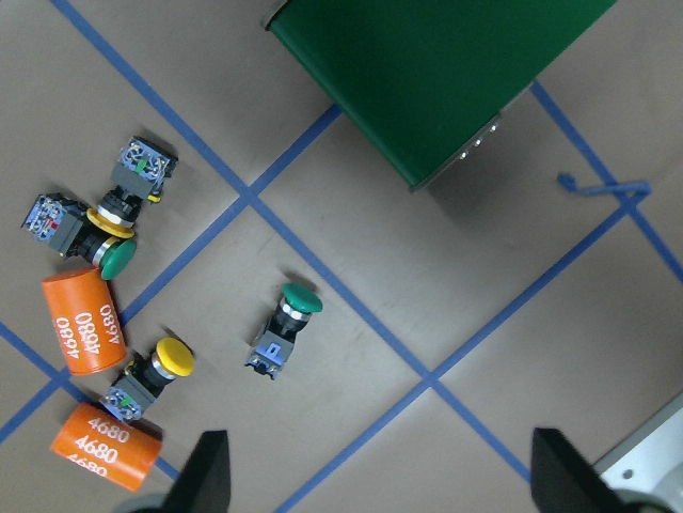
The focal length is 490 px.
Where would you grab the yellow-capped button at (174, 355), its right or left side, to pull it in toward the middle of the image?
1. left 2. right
2
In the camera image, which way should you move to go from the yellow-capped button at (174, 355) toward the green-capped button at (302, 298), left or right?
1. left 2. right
2
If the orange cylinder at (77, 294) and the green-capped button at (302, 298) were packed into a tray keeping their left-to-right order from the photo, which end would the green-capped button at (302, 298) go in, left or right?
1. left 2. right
2
